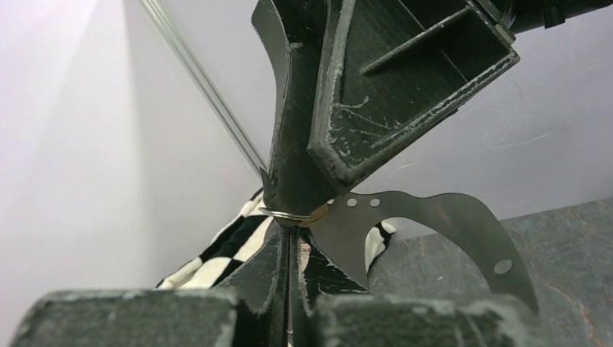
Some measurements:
Query: Please report the distance between the lens and the spot at (149,81). Give it in mm. Tell me briefly.
Result: About 782 millimetres.
Query: How far does the camera sit from the spot at (364,51) (mm)? Tell me briefly.
Result: I'd estimate 108 millimetres.
Query: At what distance from the camera does the spot at (215,162) appear (mm)? Tell me briefly.
Result: Depth: 866 millimetres.
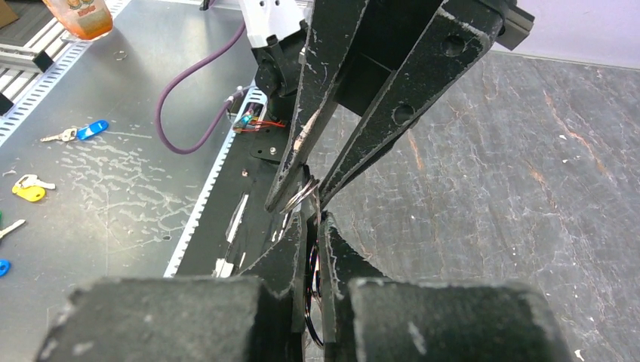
Query: Please report the distance between the lens and the spot at (442,236). Give it in mm. Tell me briefly.
Result: About 423 millimetres.
Query: How far does the camera sit from the spot at (119,330) (mm)? Tell me briefly.
Result: I'd estimate 30 millimetres.
Query: At what distance from the camera does the spot at (578,231) appear (mm)? Tell me briefly.
Result: Depth: 425 millimetres.
